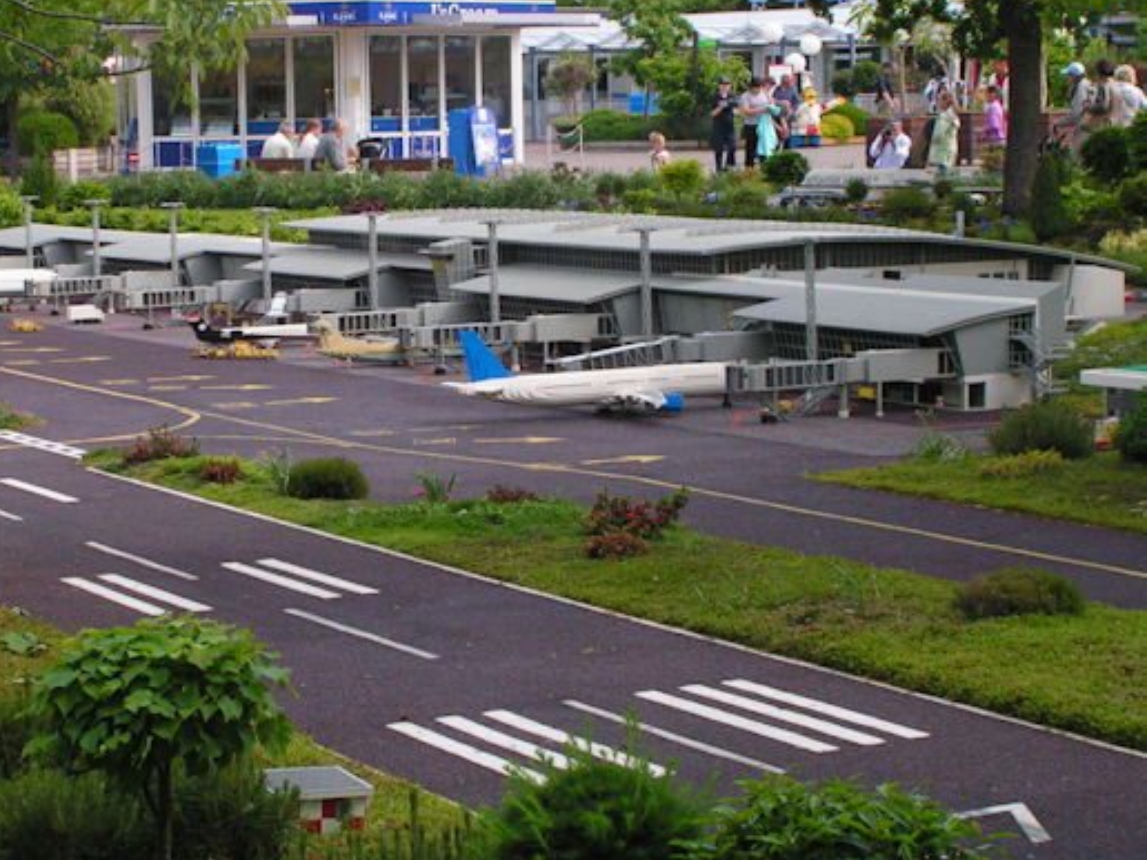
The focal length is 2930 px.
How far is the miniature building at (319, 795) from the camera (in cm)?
658.9
